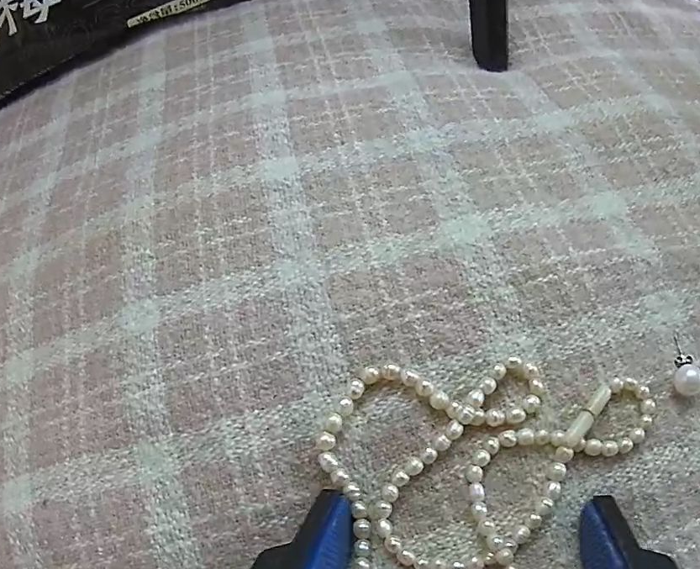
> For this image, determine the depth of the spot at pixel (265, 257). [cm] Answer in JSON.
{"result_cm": 15}
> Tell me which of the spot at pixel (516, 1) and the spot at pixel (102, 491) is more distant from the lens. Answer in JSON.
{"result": "spot at pixel (516, 1)"}
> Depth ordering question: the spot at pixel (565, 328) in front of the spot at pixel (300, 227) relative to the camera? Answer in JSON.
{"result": true}
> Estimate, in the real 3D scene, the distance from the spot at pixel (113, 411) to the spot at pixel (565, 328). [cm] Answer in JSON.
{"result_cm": 12}
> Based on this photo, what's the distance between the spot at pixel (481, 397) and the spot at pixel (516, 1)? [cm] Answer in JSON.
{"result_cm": 20}
